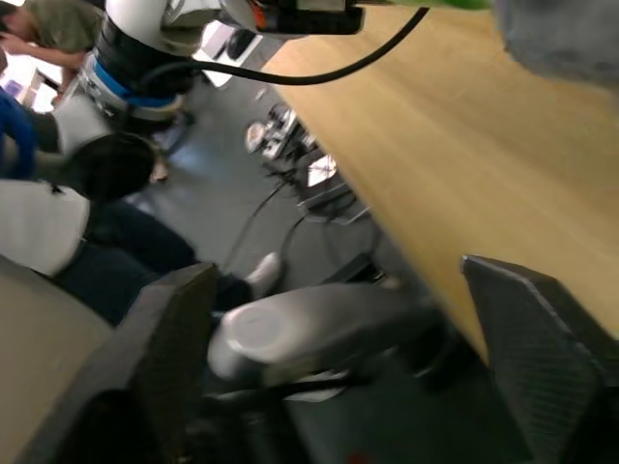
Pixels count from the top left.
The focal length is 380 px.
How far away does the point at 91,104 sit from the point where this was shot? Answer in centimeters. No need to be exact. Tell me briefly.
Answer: From the lens, the point at 91,104 is about 28 cm away.
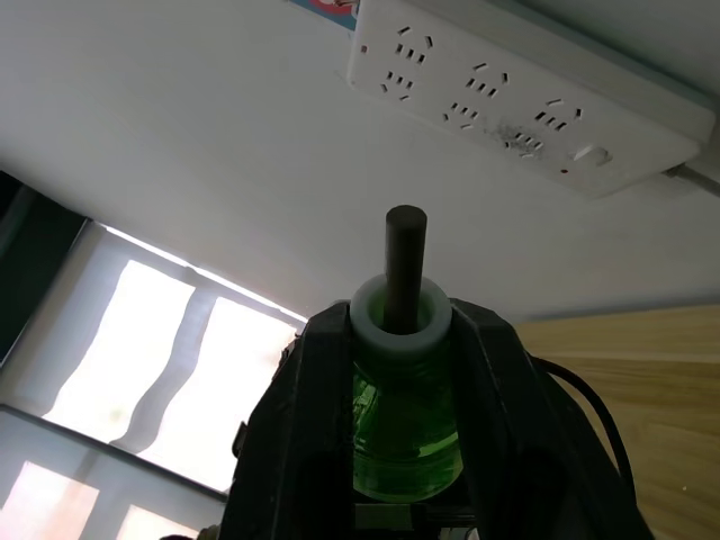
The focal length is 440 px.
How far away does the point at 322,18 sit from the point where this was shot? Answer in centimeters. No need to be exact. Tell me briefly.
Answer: From the lens, the point at 322,18 is about 26 cm away.
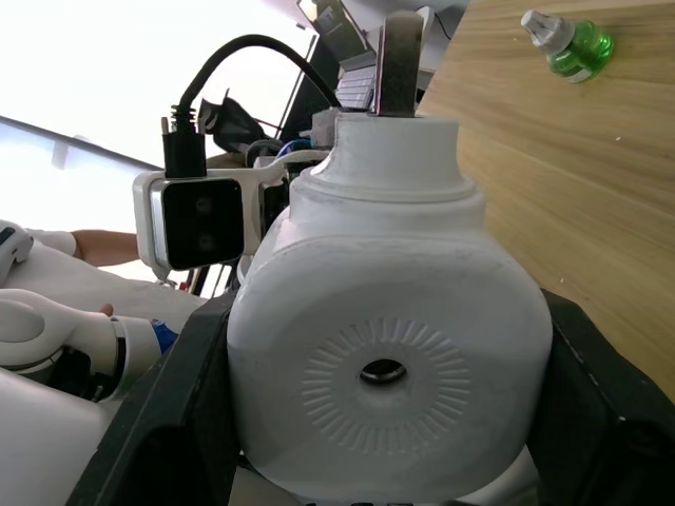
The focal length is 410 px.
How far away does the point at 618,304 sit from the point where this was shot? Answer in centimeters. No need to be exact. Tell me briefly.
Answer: From the lens, the point at 618,304 is about 28 cm away.
